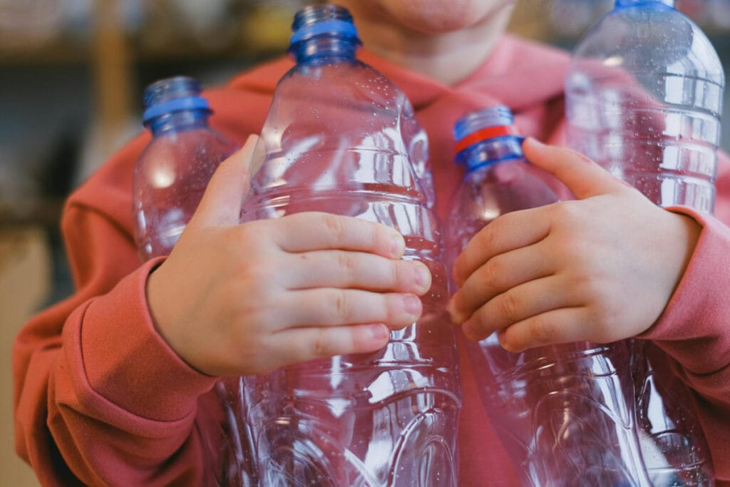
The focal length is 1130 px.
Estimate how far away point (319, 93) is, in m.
0.52
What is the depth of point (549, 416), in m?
0.52
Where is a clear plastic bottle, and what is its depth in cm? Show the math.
Position in the image: (173, 163)
Edges: (155, 255), (190, 78)
Size in pixels = sqrt((190 - 155)^2 + (255 - 78)^2) = 180 px
Actual size ≈ 8.8 cm
Depth = focal length * actual size / size in pixels = 1130 * 8.8 / 180 = 55.2 cm
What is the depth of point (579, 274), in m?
0.46
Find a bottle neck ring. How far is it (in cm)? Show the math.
Position in the image: (324, 35)
Edges: (291, 38), (357, 33)
Size in pixels = sqrt((357 - 291)^2 + (38 - 33)^2) = 66 px
Actual size ≈ 3.0 cm
Depth = focal length * actual size / size in pixels = 1130 * 3.0 / 66 = 51.4 cm
